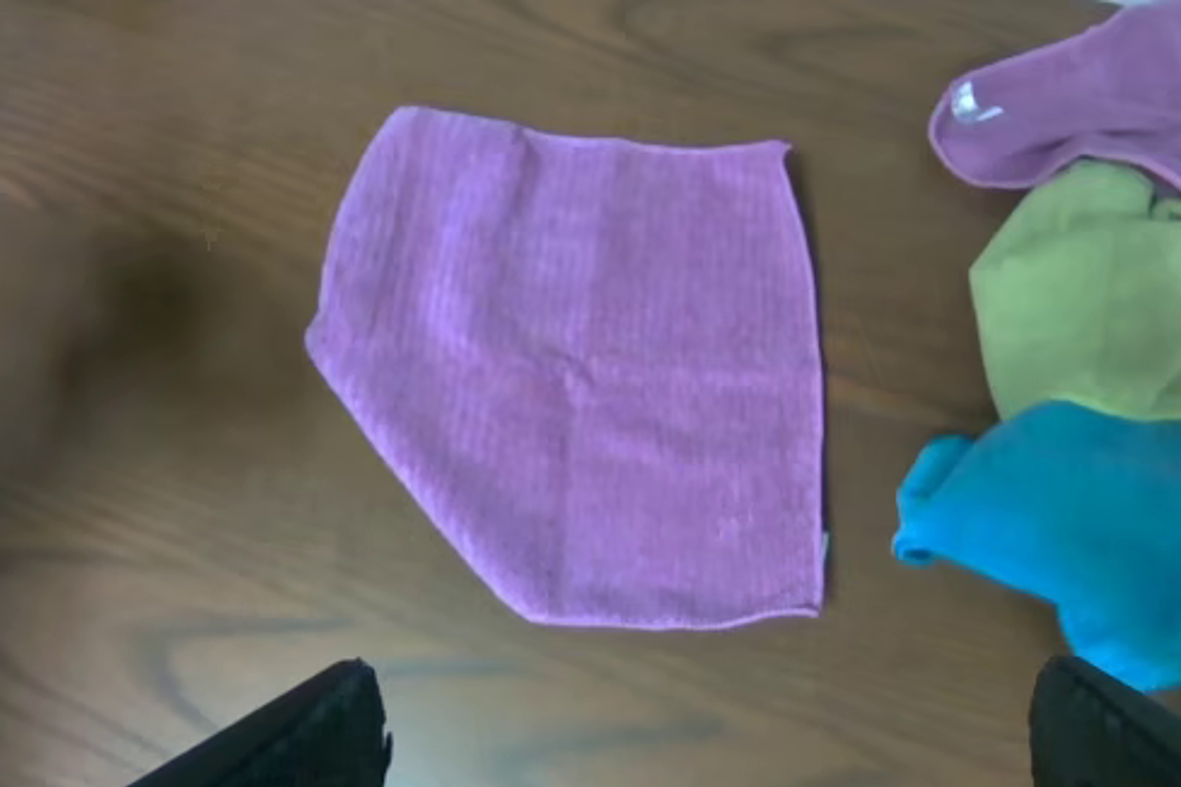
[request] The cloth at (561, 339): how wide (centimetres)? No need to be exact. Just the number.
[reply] 28
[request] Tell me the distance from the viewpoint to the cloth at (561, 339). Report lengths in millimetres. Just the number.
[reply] 453
